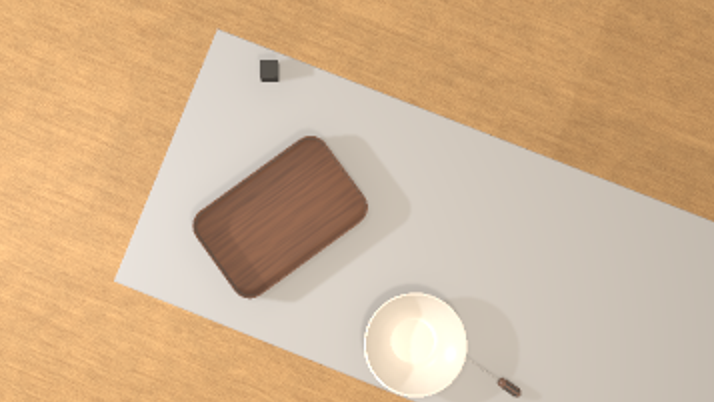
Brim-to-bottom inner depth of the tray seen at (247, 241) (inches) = 1.3 inches
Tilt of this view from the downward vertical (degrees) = 5°
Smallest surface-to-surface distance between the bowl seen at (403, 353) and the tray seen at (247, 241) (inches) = 5.6 inches
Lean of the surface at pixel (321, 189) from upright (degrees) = 90°
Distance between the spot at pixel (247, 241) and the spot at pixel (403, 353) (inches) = 13.9 inches
